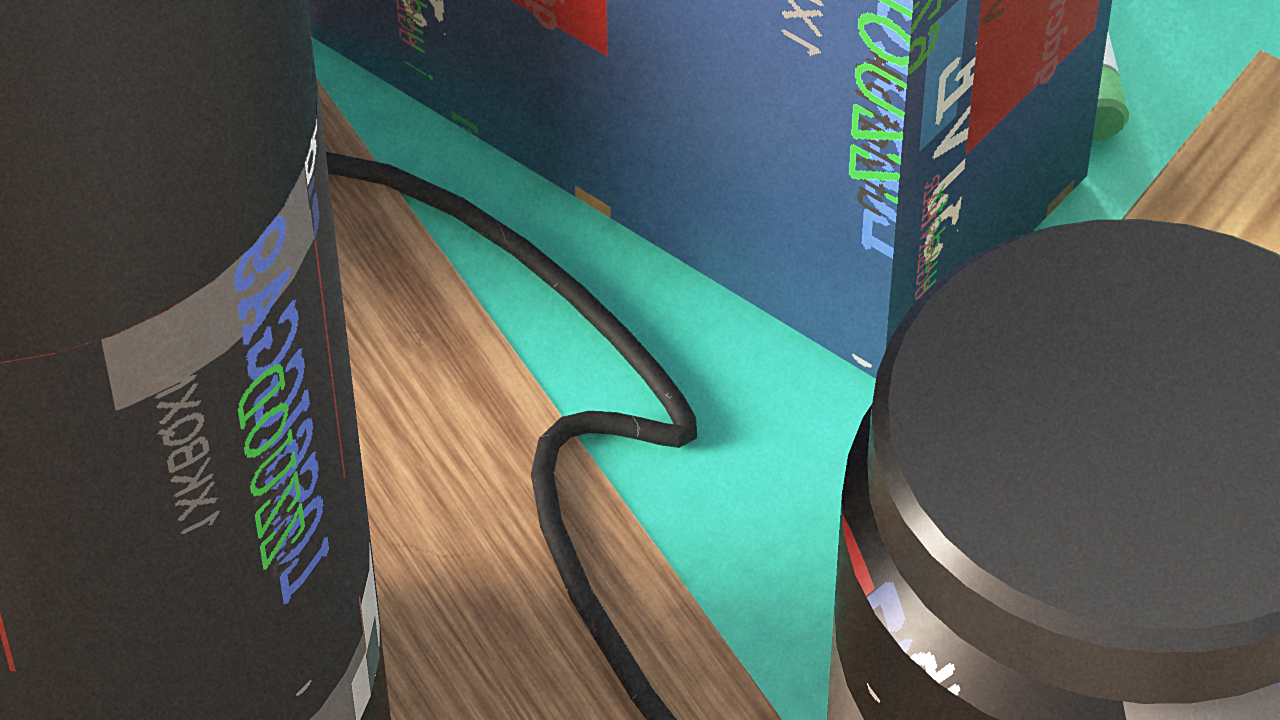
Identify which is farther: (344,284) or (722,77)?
(344,284)

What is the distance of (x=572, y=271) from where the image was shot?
57.5cm

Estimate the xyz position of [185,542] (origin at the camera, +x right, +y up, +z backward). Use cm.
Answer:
(-5.5, -2.2, -40.4)

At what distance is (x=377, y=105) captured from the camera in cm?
60.0

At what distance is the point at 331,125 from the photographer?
0.597 m

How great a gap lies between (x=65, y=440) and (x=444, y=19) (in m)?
0.209

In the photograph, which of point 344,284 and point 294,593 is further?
point 344,284

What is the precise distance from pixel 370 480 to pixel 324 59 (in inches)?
3.83

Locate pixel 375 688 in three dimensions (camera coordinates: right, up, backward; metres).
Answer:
(-0.038, -0.047, -0.476)

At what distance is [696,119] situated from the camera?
545 mm

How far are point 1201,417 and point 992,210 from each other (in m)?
0.145

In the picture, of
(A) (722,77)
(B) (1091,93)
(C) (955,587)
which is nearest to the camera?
(C) (955,587)

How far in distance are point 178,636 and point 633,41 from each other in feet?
0.534

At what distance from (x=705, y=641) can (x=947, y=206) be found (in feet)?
0.265

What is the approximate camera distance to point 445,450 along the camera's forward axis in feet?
1.805

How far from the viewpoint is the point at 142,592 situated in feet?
1.335

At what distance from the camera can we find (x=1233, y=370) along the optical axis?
0.421 metres

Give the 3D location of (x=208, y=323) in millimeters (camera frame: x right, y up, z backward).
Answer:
(-49, 4, -380)

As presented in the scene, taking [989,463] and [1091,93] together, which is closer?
[989,463]

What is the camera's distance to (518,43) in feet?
1.855

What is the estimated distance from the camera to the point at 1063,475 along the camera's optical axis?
1.348ft

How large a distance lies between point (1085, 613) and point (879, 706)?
0.045 metres

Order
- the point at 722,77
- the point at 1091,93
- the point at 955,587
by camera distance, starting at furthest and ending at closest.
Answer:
1. the point at 1091,93
2. the point at 722,77
3. the point at 955,587
